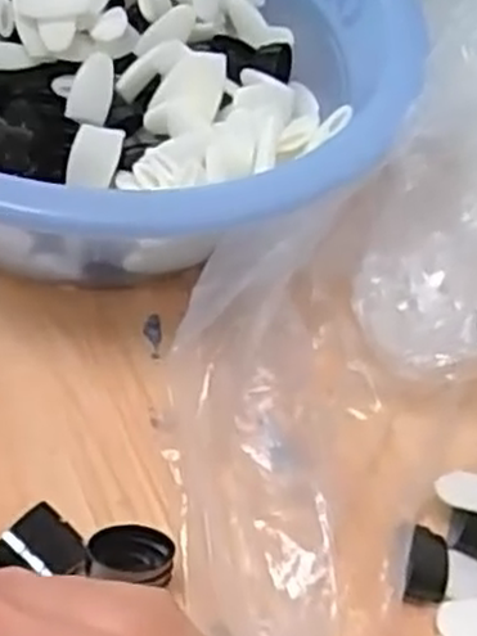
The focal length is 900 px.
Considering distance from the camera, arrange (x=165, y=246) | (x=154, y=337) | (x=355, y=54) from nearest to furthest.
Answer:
(x=165, y=246)
(x=154, y=337)
(x=355, y=54)

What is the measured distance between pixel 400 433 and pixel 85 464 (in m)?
0.152

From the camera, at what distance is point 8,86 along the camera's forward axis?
0.541 metres

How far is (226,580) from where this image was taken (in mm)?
378

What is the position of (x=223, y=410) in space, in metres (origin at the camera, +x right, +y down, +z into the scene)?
(-0.008, 0.044, 0.434)

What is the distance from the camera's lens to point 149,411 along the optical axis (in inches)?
17.33

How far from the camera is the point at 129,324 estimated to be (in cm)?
46.9

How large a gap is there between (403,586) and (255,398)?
104 mm

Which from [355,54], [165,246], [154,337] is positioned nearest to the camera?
[165,246]

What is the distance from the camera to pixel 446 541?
0.418 metres

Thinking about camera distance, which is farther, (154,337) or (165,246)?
(154,337)

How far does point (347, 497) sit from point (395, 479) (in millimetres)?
26

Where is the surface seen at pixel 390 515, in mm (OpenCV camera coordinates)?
(67, 89, 418)

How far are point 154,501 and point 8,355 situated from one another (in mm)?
107

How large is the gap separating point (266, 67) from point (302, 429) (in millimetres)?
243

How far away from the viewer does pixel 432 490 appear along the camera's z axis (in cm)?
42.8

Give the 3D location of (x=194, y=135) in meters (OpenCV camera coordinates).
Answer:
(-0.024, -0.100, 0.489)

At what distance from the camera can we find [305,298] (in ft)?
1.492

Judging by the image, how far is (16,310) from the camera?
1.520 feet

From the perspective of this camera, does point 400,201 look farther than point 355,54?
No

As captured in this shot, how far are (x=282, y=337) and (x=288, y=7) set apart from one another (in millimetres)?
252

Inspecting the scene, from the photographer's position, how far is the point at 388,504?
0.422 metres
